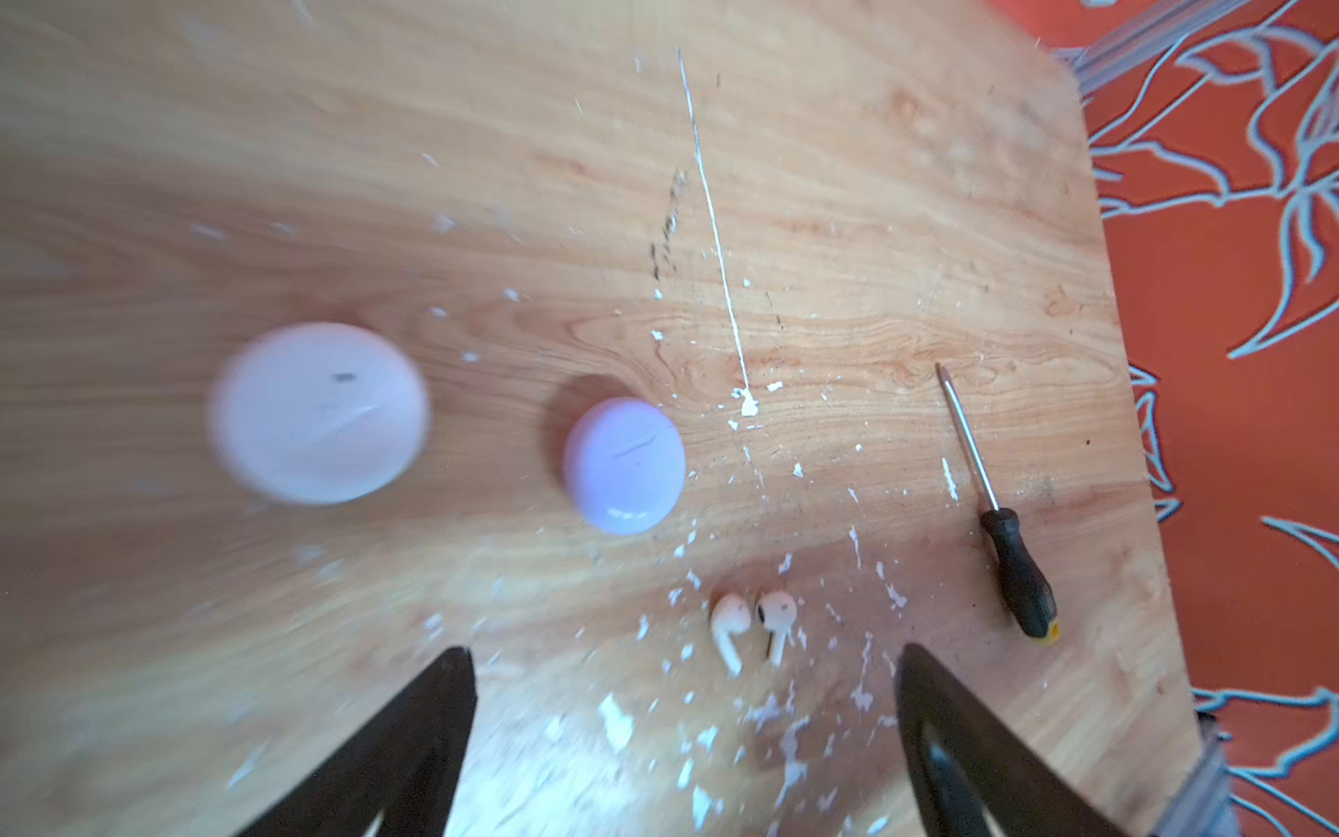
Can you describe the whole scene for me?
A worn wood-grain tabletop with white flecks and scratches holds two rounded, smooth items, one pale and one lavender, along with a pair of white earbuds and a screwdriver. Two dark gripper fingers reach in from the bottom edge. Beyond the table on the right is a red-orange surface with pale, leafy line patterns.

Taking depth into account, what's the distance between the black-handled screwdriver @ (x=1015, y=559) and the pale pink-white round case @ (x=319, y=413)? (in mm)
About 388 millimeters

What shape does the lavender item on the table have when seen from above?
It has a rounded, nearly circular shape.

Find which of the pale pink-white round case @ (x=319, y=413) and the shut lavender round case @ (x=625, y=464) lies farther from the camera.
The shut lavender round case

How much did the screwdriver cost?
The photo can't tell that.

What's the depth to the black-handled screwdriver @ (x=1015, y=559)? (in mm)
About 316 millimeters

